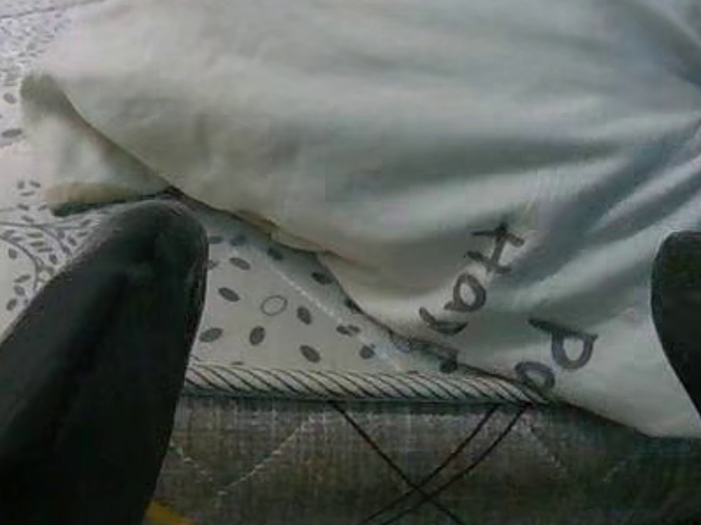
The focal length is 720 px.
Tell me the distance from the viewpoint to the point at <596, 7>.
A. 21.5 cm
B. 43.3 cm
A.

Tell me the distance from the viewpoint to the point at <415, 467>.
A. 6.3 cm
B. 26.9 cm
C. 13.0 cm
B.

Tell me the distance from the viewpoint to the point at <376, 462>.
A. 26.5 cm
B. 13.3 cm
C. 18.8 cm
A.

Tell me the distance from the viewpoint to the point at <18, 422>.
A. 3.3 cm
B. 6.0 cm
B.

